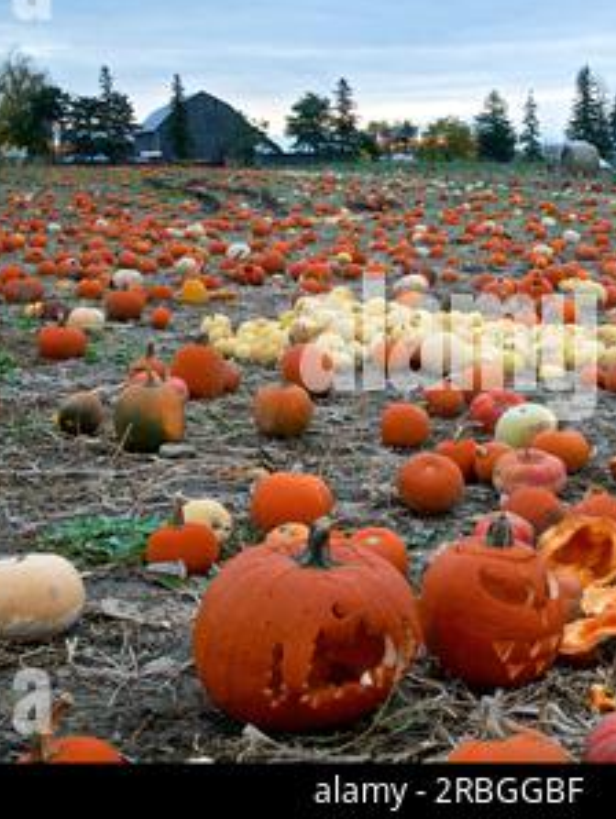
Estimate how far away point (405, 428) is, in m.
6.094
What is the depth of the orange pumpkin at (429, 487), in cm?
492.2
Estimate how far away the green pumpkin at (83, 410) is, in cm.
609.4
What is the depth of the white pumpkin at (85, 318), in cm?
907.0
